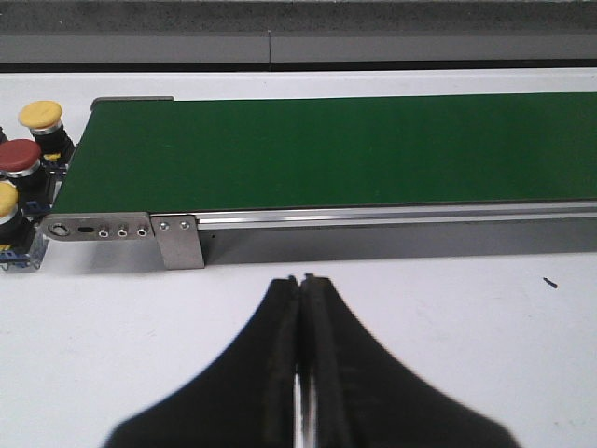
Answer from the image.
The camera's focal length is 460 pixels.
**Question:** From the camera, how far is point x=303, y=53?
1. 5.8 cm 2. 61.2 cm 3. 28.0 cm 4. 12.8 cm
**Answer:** 2

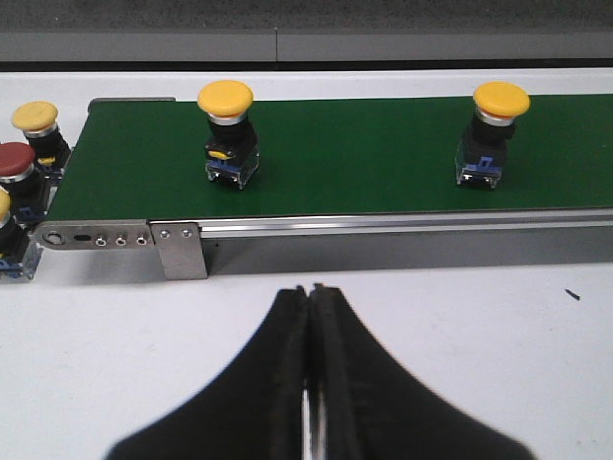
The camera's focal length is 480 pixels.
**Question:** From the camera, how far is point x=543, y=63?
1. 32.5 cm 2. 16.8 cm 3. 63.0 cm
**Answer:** 3

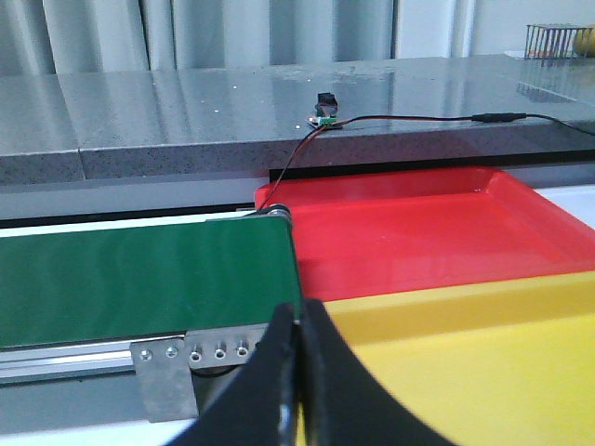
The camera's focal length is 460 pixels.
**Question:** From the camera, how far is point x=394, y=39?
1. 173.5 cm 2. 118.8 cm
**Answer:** 2

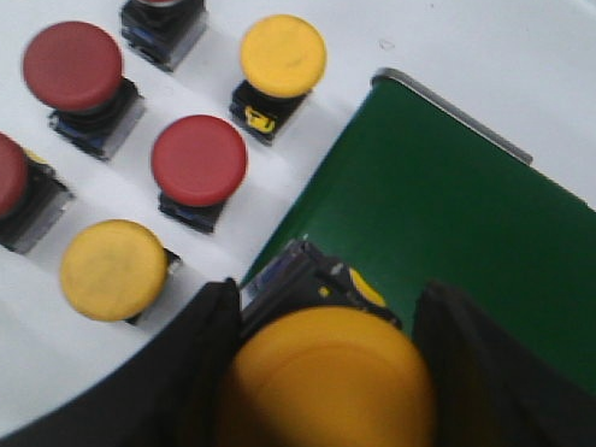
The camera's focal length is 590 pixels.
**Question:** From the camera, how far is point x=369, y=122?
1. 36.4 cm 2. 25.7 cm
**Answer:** 2

